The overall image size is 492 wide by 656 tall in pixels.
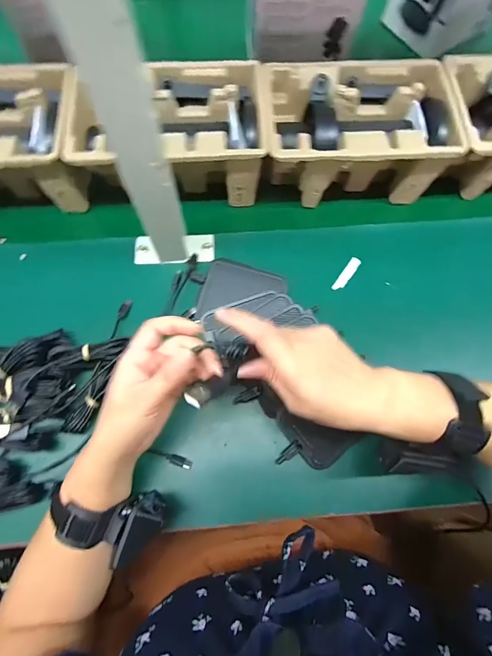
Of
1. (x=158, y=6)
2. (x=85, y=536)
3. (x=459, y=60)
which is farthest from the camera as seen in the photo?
(x=158, y=6)

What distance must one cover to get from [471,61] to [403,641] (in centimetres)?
59.8

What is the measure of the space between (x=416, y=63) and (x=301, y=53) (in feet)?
0.546

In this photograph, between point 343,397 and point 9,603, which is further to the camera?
point 9,603

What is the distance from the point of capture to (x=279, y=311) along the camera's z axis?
1.334ft

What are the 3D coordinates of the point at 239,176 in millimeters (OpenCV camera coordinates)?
(-7, -187, 434)

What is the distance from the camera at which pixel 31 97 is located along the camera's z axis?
40.5 cm

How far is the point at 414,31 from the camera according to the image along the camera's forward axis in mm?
570

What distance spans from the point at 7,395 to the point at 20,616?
195 millimetres

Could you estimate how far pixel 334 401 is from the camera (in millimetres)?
262

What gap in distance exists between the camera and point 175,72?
42.7 cm

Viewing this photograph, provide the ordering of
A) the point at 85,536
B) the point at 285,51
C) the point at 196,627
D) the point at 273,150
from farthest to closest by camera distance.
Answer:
the point at 285,51 → the point at 273,150 → the point at 85,536 → the point at 196,627

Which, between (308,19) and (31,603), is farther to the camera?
(308,19)

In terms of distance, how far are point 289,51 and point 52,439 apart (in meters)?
0.607

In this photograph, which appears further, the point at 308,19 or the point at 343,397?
the point at 308,19

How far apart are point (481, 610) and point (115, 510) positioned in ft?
0.917

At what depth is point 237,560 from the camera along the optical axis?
14.87 inches

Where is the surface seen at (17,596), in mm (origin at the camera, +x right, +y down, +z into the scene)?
(-197, 230, 301)

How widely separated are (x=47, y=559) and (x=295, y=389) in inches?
10.80

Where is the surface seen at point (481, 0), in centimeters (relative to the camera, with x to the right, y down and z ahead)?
(36.4, -50.7, 54.4)

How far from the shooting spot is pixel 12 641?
29.3cm

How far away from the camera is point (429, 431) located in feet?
0.873

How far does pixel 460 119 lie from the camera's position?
1.337ft
